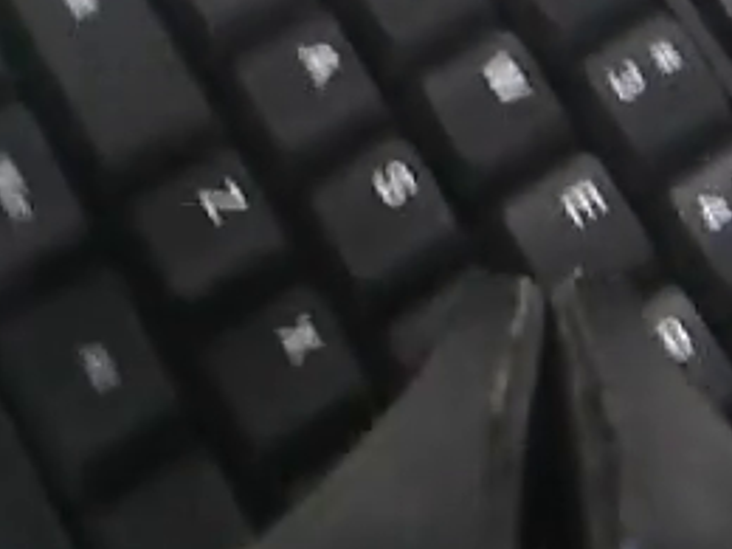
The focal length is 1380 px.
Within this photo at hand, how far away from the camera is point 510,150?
0.172 meters

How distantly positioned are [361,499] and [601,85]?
102 millimetres

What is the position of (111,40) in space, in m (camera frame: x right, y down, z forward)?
(-0.032, -0.030, 0.179)

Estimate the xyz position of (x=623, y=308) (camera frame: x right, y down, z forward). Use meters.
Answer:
(0.019, 0.003, 0.105)

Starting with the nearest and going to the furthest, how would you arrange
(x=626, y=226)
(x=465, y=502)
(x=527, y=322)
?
(x=465, y=502), (x=527, y=322), (x=626, y=226)

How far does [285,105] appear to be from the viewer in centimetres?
17.5

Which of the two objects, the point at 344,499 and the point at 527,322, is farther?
the point at 527,322

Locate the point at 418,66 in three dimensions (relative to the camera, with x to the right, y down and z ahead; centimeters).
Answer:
(0.6, -2.6, 17.6)

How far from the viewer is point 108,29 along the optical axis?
17.9 centimetres

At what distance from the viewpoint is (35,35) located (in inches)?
7.07

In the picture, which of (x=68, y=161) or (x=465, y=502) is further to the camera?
(x=68, y=161)

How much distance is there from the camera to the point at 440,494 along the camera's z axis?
81 millimetres

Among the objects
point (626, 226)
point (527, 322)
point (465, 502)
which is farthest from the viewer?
point (626, 226)

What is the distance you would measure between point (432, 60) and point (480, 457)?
3.83 inches

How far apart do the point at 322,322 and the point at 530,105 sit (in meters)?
0.037

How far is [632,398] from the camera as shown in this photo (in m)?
0.092

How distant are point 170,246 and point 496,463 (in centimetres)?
9.4

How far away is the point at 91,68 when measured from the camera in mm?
178

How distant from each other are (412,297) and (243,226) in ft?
0.073

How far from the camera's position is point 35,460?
6.87 inches

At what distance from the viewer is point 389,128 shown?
174 mm

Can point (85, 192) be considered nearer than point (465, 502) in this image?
No

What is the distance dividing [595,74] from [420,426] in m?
0.093
